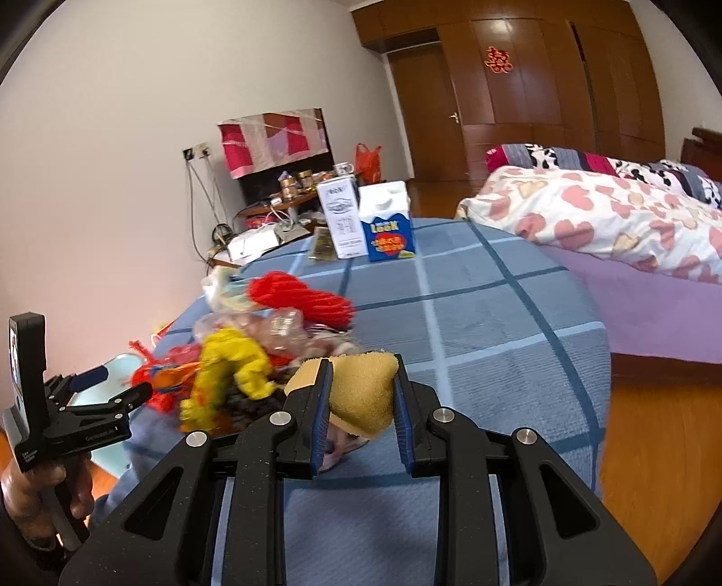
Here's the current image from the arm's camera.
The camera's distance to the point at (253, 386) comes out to 161 mm.
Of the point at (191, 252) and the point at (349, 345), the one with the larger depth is the point at (191, 252).
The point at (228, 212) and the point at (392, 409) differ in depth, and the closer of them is the point at (392, 409).
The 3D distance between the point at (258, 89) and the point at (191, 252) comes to 1295 mm.
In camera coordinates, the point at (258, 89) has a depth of 1531 mm.
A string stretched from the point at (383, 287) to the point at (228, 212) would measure 1537 mm.
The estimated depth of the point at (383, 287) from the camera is 355 mm.
